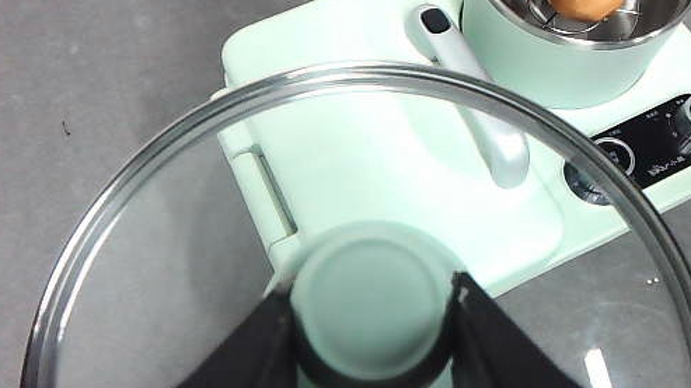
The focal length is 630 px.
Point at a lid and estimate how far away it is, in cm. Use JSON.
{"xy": [337, 181], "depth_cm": 42.8}
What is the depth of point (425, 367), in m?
0.104
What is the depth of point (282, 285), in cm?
11.7
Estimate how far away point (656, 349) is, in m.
0.462
